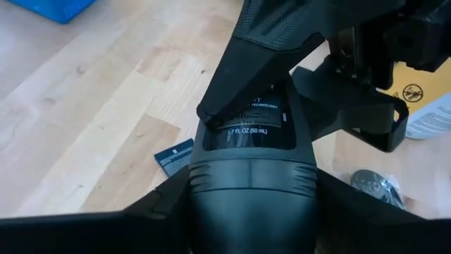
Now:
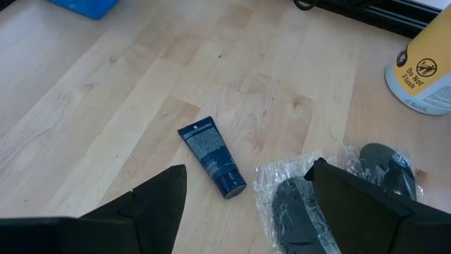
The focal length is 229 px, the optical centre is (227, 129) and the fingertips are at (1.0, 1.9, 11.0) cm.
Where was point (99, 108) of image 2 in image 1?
[61, 127]
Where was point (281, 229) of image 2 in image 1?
out of view
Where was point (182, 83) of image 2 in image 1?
[160, 100]
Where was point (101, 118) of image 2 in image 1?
[62, 139]
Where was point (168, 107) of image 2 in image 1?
[143, 127]
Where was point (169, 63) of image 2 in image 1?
[146, 78]
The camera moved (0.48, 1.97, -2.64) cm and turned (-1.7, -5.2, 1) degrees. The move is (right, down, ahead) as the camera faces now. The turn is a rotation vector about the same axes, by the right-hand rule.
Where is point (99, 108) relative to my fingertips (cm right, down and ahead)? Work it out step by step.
Match in image 1: (61, 127)
Lens distortion: small
Corrected for the turn = (61, 127) rotated by (1.7, 5.2, -1) degrees = (91, 123)
Parallax in y = 123 - 108 = 15 px
Pixels from centre = 123 - 129 = -6 px
Depth = (focal length * move down - pixels from centre * move ahead) / parallax = (229 * 1.97 - (-6) * (-2.64)) / 15 = (451.13 - 15.84) / 15 = 435.29 / 15 = 29.0 cm
Right of the camera = (x - centre x) * depth / focal length = (99 - 227) * 29.0 / 229 = -16.2 cm
Down from the camera = (y - centre y) * depth / focal length = (108 - 129) * 29.0 / 229 = -2.7 cm
From the fingertips = (right, down, depth) - fingertips = (-16.2, -2.7, 29.0) - (1.0, 1.9, 11.0) = (-17.2, -4.6, 18.0) cm
Would closing now pinch that exact spot? no
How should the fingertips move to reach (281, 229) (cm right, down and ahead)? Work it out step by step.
Match in image 1: out of view, so can't triangulate
Estimated depth: about 23.5 cm
Right of the camera = (x - centre x) * depth / focal length = (281 - 227) * 23.5 / 229 = 5.5 cm
Down from the camera = (y - centre y) * depth / focal length = (229 - 129) * 23.5 / 229 = 10.3 cm
From the fingertips = (right, down, depth) - fingertips = (5.5, 10.3, 23.5) - (1.0, 1.9, 11.0) = (4.5, 8.4, 12.5) cm
Would closing now pinch that exact spot? no
